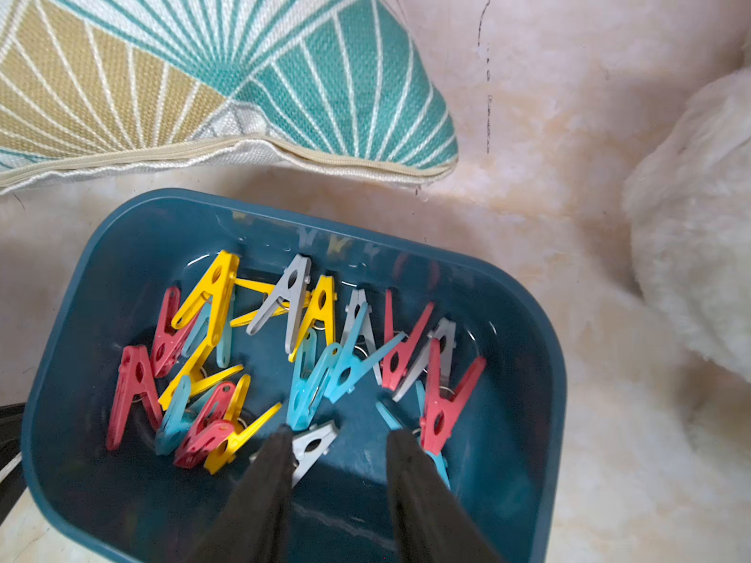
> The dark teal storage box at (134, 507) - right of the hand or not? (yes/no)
No
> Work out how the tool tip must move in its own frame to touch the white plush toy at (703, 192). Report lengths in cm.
Right: 14.4cm, up: 6.0cm, forward: 6.3cm
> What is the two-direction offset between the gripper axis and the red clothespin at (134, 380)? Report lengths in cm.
Left: 12.9cm, down: 5.6cm
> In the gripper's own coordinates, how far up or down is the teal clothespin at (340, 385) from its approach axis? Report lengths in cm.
Down: 4.8cm
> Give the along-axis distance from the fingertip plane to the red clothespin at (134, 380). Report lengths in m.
0.088m
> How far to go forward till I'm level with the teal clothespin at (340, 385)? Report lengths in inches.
3.0in
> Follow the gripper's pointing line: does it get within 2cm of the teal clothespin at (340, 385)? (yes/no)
No
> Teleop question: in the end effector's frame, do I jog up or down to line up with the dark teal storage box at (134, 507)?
Down
